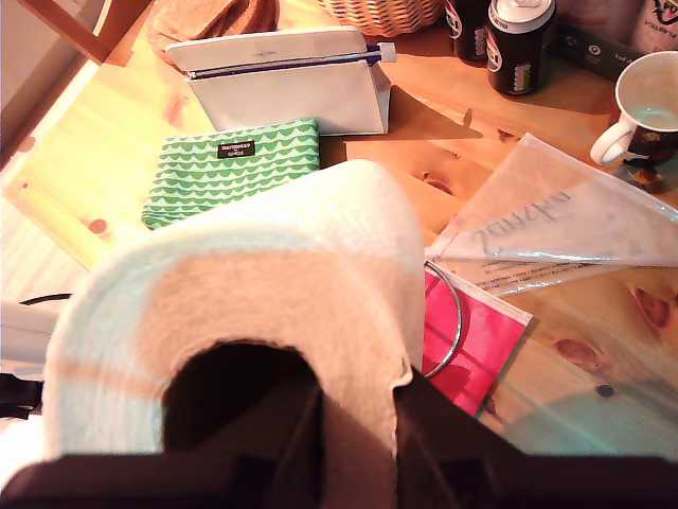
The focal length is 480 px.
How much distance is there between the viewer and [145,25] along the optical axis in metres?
0.767

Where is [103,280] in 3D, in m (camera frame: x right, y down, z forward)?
(-0.053, 0.005, 0.105)

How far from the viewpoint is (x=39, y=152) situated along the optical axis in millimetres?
752

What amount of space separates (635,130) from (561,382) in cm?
23.7

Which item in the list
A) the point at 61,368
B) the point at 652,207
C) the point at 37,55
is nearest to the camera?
the point at 61,368

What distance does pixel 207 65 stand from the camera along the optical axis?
53.1 cm

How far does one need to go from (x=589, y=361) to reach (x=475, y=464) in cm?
44.2

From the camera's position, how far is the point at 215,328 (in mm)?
110

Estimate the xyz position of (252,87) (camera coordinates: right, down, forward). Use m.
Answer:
(-0.106, -0.193, 0.548)

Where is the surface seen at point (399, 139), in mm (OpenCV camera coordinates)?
(65, -141, 575)

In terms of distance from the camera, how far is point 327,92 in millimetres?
537

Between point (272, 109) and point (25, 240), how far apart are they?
1.531 m

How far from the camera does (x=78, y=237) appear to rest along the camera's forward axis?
67.4 centimetres

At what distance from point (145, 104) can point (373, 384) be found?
0.726 meters

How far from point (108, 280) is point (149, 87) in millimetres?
714

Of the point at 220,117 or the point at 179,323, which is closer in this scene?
the point at 179,323

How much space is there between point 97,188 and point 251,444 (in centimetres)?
71.2

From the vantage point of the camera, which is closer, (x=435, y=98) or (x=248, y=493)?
(x=248, y=493)

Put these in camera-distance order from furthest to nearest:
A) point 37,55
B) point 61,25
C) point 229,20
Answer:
point 37,55 → point 61,25 → point 229,20

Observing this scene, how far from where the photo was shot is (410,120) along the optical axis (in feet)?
1.899

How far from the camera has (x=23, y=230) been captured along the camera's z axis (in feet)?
5.614

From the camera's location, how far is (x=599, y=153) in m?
0.451
